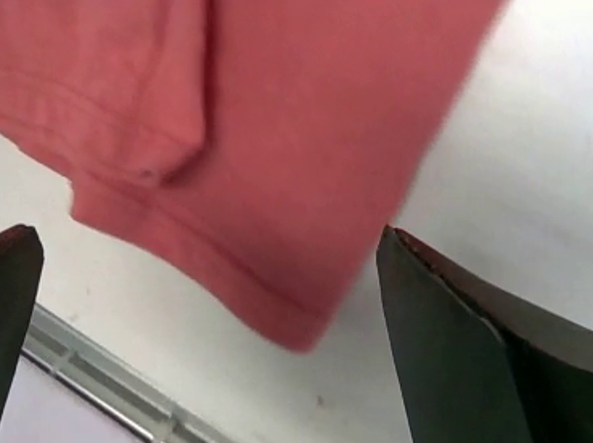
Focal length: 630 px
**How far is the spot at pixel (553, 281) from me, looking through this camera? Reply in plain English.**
In camera coordinates, the spot at pixel (553, 281) has a depth of 23.5 cm.

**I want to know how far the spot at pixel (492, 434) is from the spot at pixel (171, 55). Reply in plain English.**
The distance from the spot at pixel (492, 434) to the spot at pixel (171, 55) is 19.6 cm.

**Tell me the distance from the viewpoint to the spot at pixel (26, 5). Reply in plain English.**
The distance from the camera to the spot at pixel (26, 5) is 26.0 cm.

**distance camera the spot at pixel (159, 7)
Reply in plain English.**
Seen from the camera, the spot at pixel (159, 7) lies at a depth of 24.6 cm.

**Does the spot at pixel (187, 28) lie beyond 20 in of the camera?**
nope

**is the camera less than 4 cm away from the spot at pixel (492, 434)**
nope

